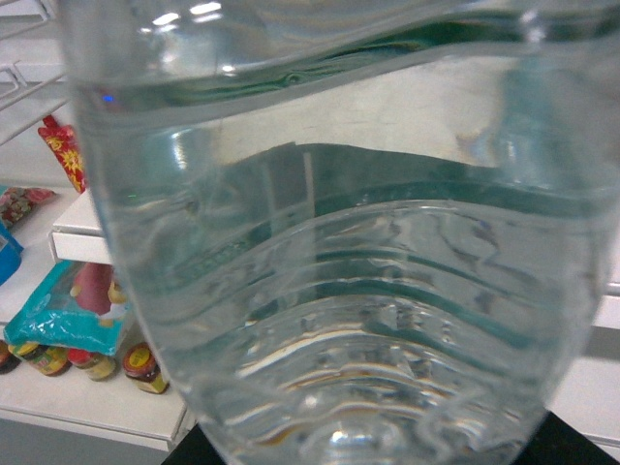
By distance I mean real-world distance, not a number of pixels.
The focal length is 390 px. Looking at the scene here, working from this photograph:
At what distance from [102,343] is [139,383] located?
0.811 feet

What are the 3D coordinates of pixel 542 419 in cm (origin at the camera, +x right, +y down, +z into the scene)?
(4.3, 3.4, 7.5)

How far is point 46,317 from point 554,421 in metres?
0.68

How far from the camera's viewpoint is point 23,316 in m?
0.60

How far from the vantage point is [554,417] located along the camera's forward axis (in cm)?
7.6

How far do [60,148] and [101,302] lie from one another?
368 millimetres

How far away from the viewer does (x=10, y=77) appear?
63.2 cm

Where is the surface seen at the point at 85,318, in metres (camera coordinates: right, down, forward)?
(-0.342, 0.108, 0.565)

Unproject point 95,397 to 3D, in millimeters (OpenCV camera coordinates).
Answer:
(-470, 322, 811)

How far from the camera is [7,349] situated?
0.85 metres

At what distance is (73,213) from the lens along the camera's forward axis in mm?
378

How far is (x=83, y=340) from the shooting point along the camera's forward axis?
555 mm

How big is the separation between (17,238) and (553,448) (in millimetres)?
924

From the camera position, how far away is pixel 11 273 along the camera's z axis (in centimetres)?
68.3

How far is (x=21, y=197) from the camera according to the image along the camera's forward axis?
30.24 inches

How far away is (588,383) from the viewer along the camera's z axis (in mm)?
533

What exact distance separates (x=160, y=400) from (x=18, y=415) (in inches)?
12.98

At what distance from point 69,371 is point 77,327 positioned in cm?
40.2
